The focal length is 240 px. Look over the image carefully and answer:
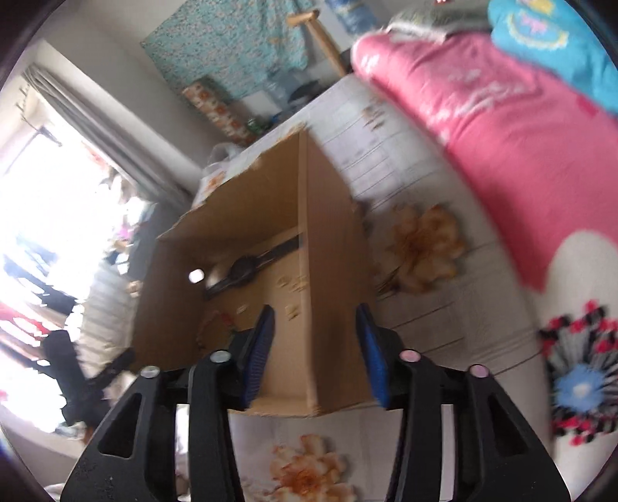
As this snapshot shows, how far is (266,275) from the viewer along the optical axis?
30.2cm

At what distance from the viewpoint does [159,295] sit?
0.971ft

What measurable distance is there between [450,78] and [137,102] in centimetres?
202.0

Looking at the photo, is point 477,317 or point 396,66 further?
point 396,66

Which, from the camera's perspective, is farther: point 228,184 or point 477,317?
point 228,184

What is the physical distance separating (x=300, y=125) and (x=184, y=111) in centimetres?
185.1

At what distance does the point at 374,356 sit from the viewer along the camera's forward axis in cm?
8.1

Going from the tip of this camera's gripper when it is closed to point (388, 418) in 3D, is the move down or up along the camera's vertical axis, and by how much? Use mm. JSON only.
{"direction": "down", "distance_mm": 90}

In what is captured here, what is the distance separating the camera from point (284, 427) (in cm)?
19.3

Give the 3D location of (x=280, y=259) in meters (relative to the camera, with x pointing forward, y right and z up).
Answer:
(0.301, -0.044, -0.006)

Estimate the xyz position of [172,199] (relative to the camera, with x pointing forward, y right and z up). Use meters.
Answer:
(1.718, -1.207, 0.465)

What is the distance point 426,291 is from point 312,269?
10.0 centimetres

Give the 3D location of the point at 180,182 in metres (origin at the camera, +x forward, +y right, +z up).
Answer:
(1.763, -1.173, 0.632)

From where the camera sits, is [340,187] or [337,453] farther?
[340,187]

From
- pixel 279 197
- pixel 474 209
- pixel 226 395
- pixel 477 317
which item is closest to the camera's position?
pixel 226 395

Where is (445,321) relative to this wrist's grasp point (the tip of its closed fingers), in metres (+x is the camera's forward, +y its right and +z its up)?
(0.021, 0.093, -0.012)

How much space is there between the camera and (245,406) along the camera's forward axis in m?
0.06

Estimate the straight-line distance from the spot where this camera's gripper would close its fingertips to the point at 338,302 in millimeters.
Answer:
18

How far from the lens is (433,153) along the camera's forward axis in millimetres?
230

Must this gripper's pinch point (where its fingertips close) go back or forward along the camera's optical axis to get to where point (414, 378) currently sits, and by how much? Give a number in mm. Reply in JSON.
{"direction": "back", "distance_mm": 65}

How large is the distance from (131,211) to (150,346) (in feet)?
5.99

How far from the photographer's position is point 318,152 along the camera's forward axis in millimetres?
207

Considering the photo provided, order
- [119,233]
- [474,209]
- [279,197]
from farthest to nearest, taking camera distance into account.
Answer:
1. [119,233]
2. [279,197]
3. [474,209]

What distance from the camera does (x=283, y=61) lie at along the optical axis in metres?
1.43

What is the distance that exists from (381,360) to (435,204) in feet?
0.55

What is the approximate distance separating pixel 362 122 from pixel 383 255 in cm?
23.6

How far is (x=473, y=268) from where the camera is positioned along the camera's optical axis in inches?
6.00
